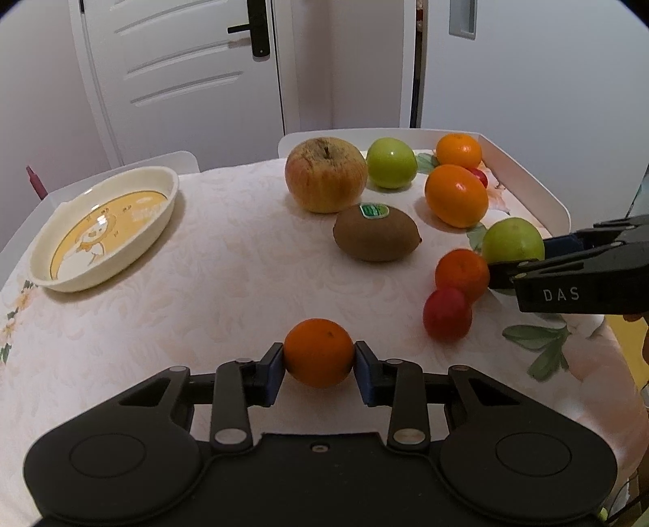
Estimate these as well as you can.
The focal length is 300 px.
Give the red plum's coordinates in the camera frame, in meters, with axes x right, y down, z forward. [0.072, 0.019, 0.162]
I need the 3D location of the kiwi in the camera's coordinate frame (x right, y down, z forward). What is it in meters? [0.038, -0.033, 0.205]
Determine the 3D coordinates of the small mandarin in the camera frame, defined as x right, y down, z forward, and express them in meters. [-0.001, 0.031, 0.130]
